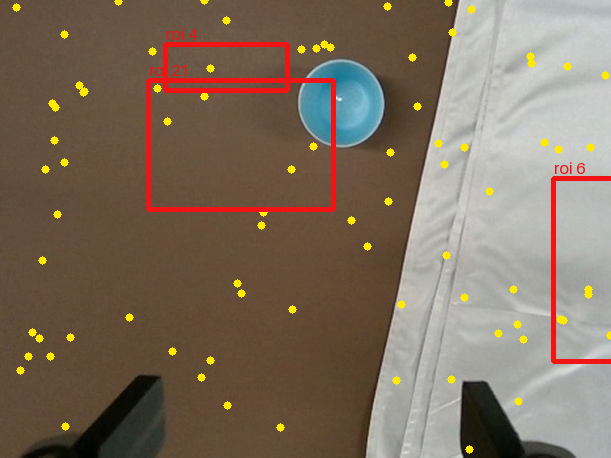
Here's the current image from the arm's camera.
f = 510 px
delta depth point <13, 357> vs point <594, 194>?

About 12.5 cm

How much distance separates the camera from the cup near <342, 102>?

About 52.1 cm

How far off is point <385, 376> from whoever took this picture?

About 58.5 cm

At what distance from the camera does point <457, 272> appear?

About 54.7 cm

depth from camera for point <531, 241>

About 53.0 cm

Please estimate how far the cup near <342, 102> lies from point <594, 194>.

About 28.4 cm

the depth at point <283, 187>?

About 55.2 cm

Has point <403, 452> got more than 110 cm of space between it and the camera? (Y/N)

N

